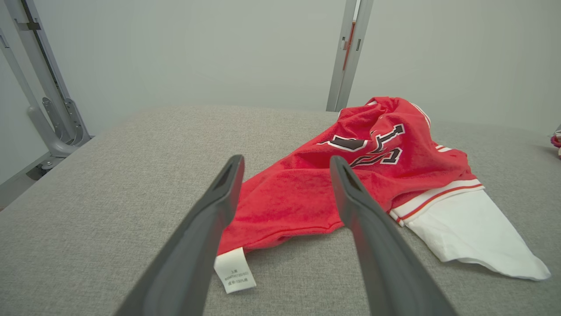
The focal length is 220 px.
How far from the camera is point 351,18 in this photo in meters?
0.651

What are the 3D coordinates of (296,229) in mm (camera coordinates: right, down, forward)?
(15, 71, 192)

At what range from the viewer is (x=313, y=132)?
38.4 centimetres

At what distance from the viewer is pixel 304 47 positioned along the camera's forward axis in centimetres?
69.8

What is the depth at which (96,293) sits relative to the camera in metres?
0.165

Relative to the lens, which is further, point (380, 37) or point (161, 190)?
point (380, 37)

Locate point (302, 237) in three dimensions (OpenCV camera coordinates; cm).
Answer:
(2.3, 8.8, 21.5)

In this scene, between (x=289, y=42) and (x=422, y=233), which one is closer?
(x=422, y=233)

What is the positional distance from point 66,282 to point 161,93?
74.3 cm

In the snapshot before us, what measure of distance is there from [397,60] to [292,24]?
376mm

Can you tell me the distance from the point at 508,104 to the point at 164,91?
4.329 ft

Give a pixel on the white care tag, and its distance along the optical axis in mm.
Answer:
(234,269), 168 mm

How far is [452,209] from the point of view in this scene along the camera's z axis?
9.78 inches

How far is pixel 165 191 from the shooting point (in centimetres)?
25.2

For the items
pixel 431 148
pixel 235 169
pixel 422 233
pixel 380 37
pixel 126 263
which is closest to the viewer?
pixel 235 169

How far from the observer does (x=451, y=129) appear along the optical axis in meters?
0.450

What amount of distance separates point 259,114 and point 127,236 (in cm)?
31.1

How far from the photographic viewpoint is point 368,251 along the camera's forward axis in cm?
6.7
